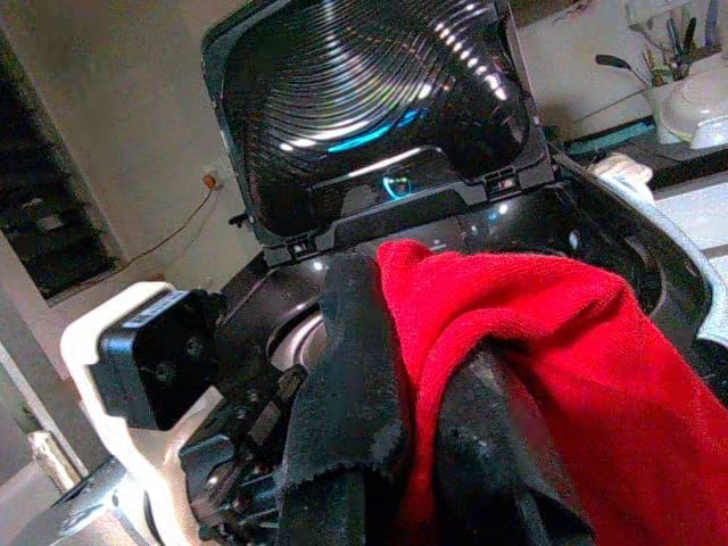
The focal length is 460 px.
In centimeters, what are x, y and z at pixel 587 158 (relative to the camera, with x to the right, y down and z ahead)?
(52.8, -25.2, 108.1)

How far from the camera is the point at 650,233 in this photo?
425 mm

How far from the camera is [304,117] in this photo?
0.70 meters

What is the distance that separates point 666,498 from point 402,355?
0.183 feet

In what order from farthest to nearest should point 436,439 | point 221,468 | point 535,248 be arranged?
point 535,248 → point 221,468 → point 436,439

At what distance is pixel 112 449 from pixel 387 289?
0.440 feet

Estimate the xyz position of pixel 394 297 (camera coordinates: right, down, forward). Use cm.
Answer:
(0.5, 0.5, 8.0)

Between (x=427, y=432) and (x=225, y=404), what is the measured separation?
5.26 inches

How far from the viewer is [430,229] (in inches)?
28.57

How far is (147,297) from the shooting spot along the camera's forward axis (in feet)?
0.57

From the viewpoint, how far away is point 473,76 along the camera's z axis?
2.027 feet

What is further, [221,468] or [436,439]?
[221,468]

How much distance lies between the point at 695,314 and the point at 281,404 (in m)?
0.31

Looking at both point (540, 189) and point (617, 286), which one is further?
point (540, 189)

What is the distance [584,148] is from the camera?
109.7 cm

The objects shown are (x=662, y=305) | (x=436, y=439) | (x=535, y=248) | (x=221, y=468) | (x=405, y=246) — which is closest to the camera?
(x=436, y=439)

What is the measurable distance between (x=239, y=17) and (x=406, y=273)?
0.75 meters

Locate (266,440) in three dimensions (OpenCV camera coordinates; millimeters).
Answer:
(-35, 65, 171)

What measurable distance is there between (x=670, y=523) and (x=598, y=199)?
1.653 feet

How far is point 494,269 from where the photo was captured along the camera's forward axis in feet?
0.25

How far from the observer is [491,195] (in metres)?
0.66

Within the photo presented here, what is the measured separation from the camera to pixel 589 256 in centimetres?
48.0
